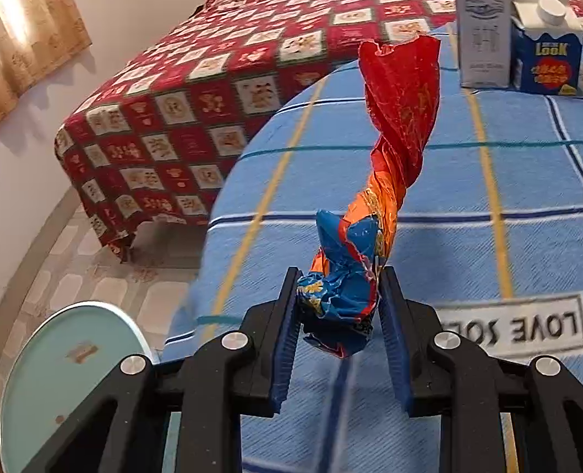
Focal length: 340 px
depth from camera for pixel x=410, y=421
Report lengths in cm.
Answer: around 12.6 cm
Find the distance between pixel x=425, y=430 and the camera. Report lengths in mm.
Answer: around 121 mm
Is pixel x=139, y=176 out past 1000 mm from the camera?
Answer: no
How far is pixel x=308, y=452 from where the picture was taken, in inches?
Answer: around 5.0 in
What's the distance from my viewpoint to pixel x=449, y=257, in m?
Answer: around 0.179 m
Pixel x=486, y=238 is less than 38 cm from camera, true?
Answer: yes
